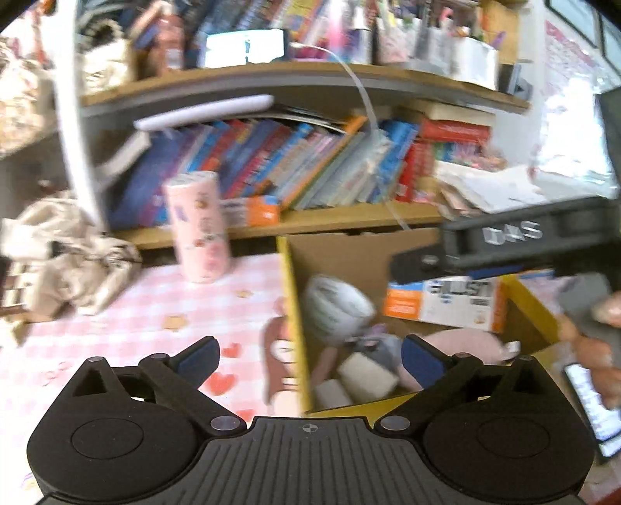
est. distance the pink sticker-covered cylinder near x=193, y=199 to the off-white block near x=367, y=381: 31.9 centimetres.
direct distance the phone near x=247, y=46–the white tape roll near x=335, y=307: 43.8 centimetres.
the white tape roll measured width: 7.2 centimetres.
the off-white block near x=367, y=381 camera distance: 25.1 centimetres.
